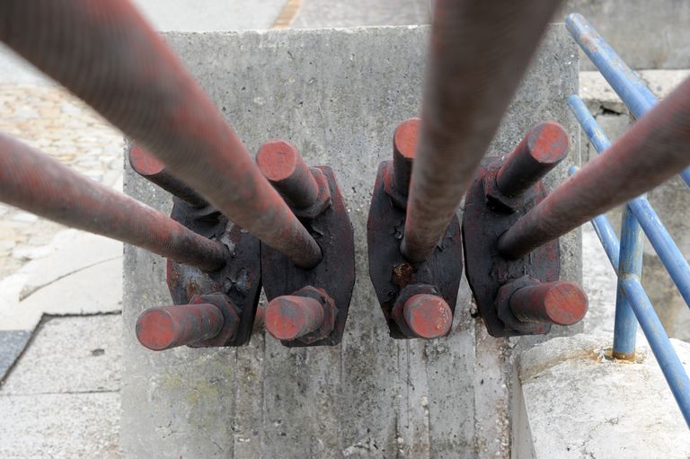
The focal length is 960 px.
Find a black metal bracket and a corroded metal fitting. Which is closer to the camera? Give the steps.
Black metal bracket: pixel (328, 267), depth ≈ 172.5 cm
Corroded metal fitting: pixel (189, 323), depth ≈ 153.6 cm
Depths: 153.6 < 172.5
Closer: corroded metal fitting
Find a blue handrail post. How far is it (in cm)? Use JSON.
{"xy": [623, 272], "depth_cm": 188.0}
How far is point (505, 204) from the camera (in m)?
1.702
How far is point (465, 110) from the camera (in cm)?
102.3
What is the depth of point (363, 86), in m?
2.249
